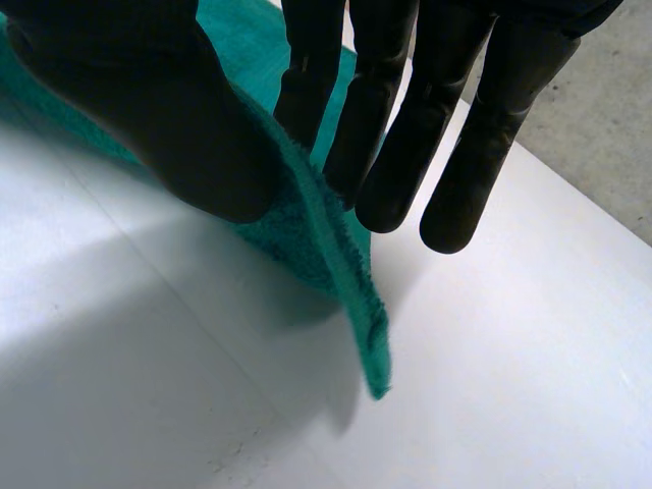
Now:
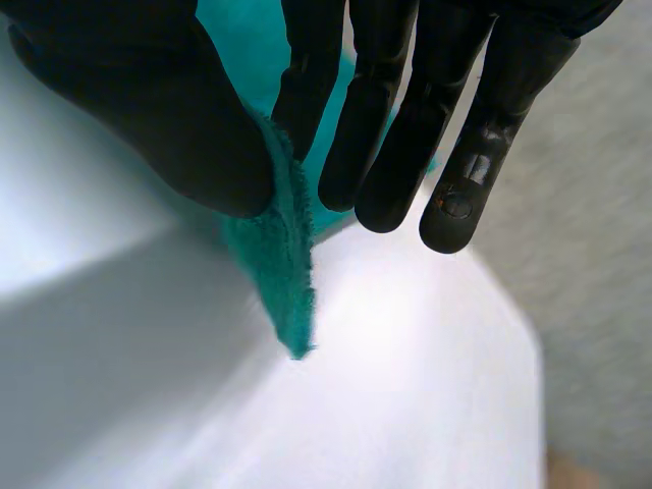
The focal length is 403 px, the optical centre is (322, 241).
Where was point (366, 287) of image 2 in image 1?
[616, 341]
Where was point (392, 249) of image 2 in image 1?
[610, 282]
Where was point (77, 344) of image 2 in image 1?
out of view
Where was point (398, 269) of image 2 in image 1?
[631, 308]
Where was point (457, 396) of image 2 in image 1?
out of view
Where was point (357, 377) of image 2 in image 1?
out of view
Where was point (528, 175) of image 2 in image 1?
out of view
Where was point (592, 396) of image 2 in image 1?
out of view
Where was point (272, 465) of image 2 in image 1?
out of view
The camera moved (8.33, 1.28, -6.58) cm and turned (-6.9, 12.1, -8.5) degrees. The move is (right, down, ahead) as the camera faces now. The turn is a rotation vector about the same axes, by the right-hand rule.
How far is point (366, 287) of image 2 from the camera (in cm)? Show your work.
Match in image 1: (616, 341)
Lens distortion: small
With the camera's turn undone = (616, 341) rotated by (6.9, -12.1, 8.5) degrees = (485, 313)
Shift in x = 485 - 366 = 119 px
Pixels from centre = 485 - 322 = 163 px
Depth = (focal length * move right - pixels from centre * move ahead) / shift = (403 * 8.33 - 163 * (-6.58)) / 119 = (3356.99 - (-1072.54)) / 119 = 4429.53 / 119 = 37.2 cm
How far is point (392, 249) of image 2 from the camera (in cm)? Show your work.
Match in image 1: (610, 282)
Lens distortion: small
With the camera's turn undone = (610, 282) rotated by (6.9, -12.1, 8.5) degrees = (491, 263)
Shift in x = 491 - 392 = 99 px
Pixels from centre = 491 - 322 = 169 px
Depth = (focal length * move right - pixels from centre * move ahead) / shift = (403 * 8.33 - 169 * (-6.58)) / 99 = (3356.99 - (-1112.02)) / 99 = 4469.01 / 99 = 45.1 cm
